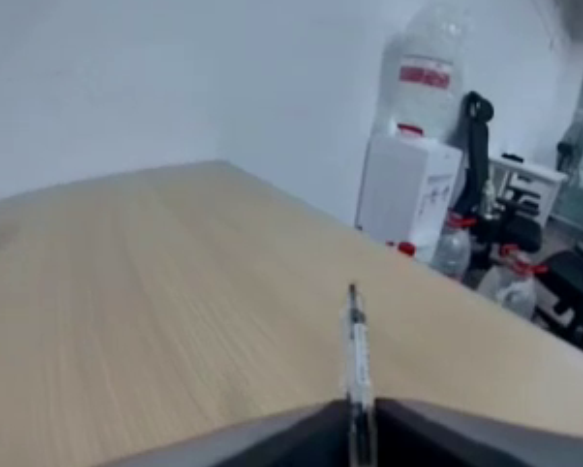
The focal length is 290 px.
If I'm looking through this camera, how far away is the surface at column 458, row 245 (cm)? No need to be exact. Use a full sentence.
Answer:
From where the picture was taken, the surface at column 458, row 245 is about 131cm away.
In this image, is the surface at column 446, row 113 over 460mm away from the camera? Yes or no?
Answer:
Yes
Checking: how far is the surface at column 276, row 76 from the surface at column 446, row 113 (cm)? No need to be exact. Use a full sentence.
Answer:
The straight-line distance between the surface at column 276, row 76 and the surface at column 446, row 113 is 66cm.
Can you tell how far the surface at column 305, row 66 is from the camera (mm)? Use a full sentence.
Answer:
The surface at column 305, row 66 has a depth from the camera of 884mm.
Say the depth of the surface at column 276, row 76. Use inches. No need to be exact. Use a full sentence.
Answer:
The distance between the lens and the surface at column 276, row 76 is 33in.
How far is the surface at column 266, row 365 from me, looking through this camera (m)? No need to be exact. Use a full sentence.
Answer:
From the lens, the surface at column 266, row 365 is about 0.23m away.
